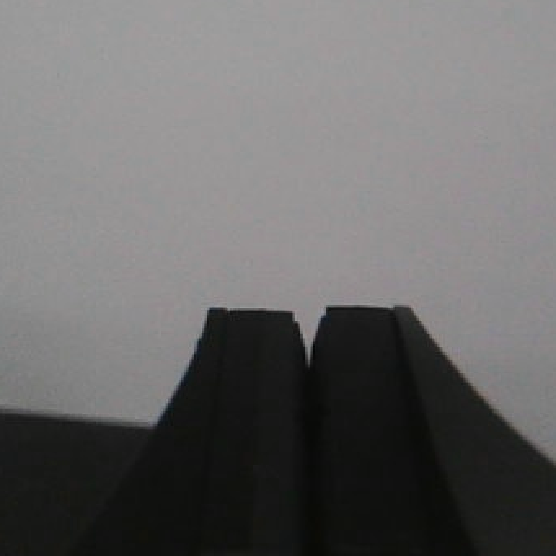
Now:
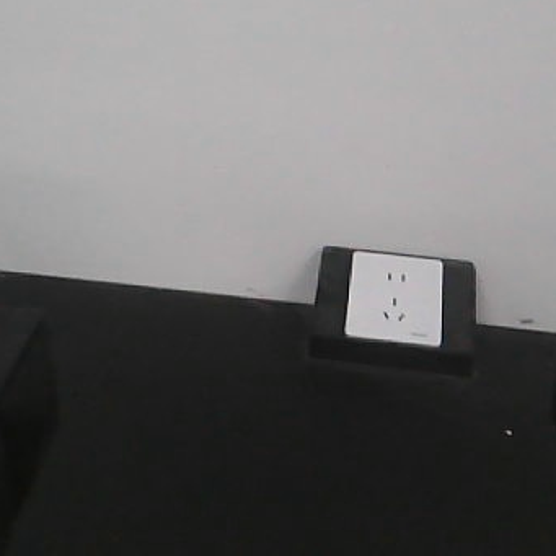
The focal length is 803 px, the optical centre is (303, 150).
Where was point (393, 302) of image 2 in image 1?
hidden
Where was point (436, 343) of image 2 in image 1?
hidden
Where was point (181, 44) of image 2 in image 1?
[181, 194]
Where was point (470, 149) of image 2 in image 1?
[447, 289]
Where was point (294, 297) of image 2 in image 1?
hidden
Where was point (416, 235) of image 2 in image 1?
hidden
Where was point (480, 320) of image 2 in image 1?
hidden
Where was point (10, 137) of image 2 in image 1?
[18, 280]
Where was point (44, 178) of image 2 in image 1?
[48, 319]
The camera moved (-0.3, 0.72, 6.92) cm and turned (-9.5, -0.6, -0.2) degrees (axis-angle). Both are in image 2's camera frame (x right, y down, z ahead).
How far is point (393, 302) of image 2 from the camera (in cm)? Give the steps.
Same point in image 1: hidden, so can't triangulate
Depth ≈ 73.5 cm
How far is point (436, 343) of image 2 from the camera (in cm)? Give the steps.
Same point in image 1: hidden, so can't triangulate
Depth ≈ 71.1 cm
